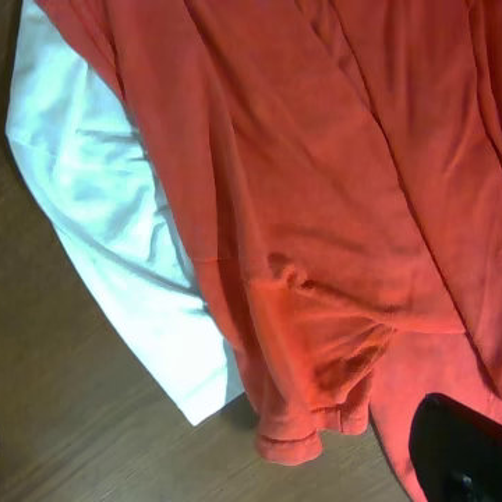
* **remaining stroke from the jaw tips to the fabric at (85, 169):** 18.6 cm
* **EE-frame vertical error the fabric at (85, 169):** Up: 0.4 cm
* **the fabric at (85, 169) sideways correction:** Left: 6.8 cm
